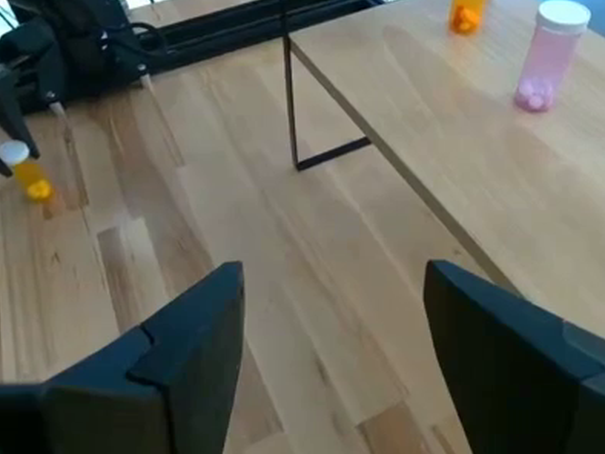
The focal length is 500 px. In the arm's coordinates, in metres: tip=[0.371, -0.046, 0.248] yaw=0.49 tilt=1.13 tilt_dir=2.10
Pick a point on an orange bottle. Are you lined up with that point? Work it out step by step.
Orange bottle: at (26, 175)
Going straight down, the gripper lands: below the image
Offset right in the image ≈ -0.284 m
Offset up in the image ≈ 0.274 m
Image right, in the arm's axes = (cos(yaw), sin(yaw)) = (cos(0.49), sin(0.49)) = (0.882, 0.471)
Image up, in the arm's axes = (-sin(yaw), cos(yaw)) = (-0.471, 0.882)
Move = offset right × image right + offset up × image up = -0.284 × (0.882, 0.471) + 0.274 × (-0.471, 0.882) = (-0.380, 0.108) m
Goal = tip + move = (0.371, -0.046) + (-0.380, 0.108) = (-0.009, 0.062) m
Distance to move = √((-0.380)² + 0.108²) = 0.395 m
Lined up (within 0.02 m)? 0.395 ≥ 0.02, so no
